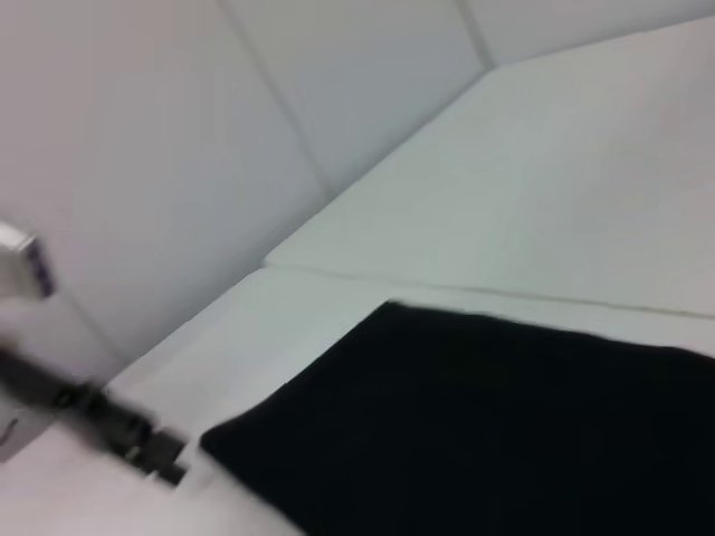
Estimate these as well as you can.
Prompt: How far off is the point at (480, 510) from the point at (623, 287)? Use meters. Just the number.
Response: 0.211

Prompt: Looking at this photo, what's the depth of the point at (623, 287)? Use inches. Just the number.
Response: 19.8

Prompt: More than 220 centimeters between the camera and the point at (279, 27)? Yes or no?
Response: no

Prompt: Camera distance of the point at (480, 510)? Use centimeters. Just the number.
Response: 38.9

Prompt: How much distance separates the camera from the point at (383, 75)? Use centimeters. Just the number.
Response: 105.3

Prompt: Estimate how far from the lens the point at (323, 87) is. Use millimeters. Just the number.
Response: 994

